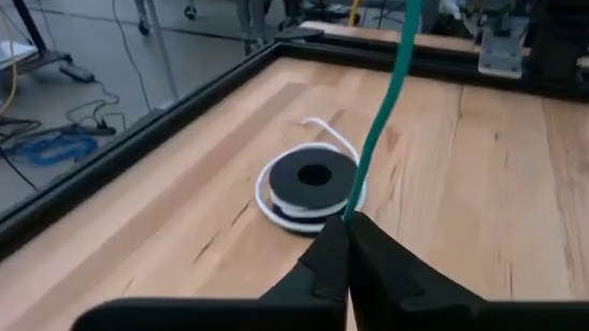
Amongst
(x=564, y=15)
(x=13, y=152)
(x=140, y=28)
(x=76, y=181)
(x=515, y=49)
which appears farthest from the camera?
(x=140, y=28)

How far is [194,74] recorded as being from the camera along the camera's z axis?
2.375 meters

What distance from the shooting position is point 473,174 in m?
0.302

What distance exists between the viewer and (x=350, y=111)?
401 millimetres

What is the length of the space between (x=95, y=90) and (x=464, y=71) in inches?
92.03

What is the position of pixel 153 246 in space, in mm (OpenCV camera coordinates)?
(-102, 59, 255)

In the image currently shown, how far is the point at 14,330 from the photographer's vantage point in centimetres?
21.0

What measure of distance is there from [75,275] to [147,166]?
0.120 meters

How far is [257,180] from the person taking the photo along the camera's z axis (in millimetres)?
297

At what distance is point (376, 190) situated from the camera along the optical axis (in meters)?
0.292

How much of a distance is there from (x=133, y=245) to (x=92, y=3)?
4.378 meters

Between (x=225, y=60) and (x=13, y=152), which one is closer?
(x=13, y=152)

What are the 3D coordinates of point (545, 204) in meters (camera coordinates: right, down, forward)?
(0.203, 0.032, 0.269)

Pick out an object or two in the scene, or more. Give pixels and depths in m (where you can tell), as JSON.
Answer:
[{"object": "teal cord", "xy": [365, 160]}, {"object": "black spool", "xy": [310, 186], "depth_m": 0.250}]

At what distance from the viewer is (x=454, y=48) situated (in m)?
0.534

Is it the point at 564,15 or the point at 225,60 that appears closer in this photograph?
the point at 564,15

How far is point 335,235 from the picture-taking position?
0.285ft

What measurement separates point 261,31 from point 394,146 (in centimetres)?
235.4
